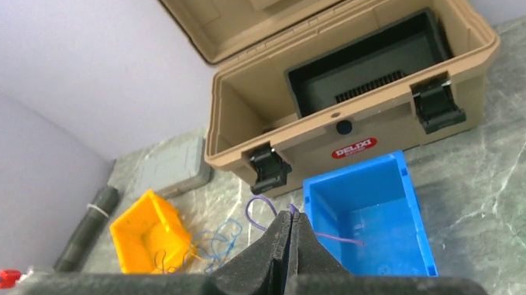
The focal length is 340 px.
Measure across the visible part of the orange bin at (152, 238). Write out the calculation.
Real size ≈ 13.3 cm
Edges: (117, 253), (180, 221)
Size in the image = √((180 - 117)² + (253 - 221)²) = 71 px
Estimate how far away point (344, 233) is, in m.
0.557
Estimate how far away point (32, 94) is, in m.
0.814
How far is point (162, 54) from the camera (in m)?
0.727
